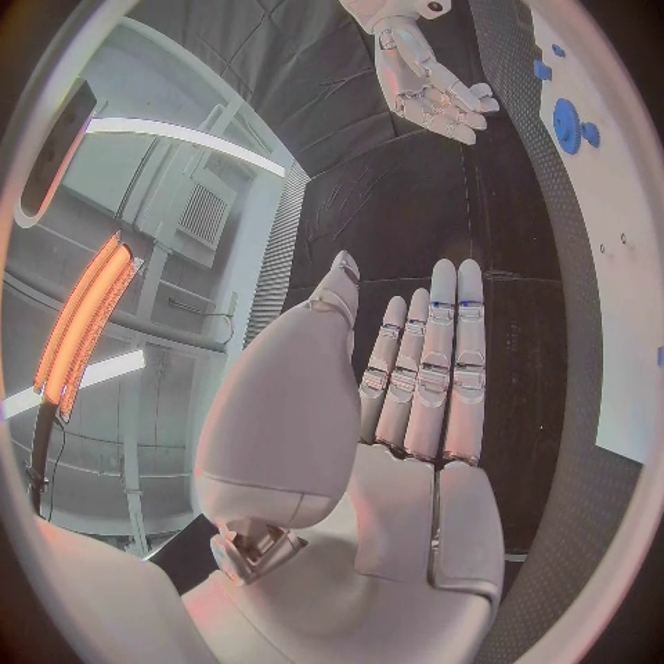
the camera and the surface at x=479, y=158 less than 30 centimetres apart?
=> no
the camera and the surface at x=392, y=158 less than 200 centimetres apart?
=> yes
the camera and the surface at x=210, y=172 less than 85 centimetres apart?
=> no
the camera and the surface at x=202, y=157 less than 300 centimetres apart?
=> yes
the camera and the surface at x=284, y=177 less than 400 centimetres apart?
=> yes
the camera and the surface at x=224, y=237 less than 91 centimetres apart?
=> no
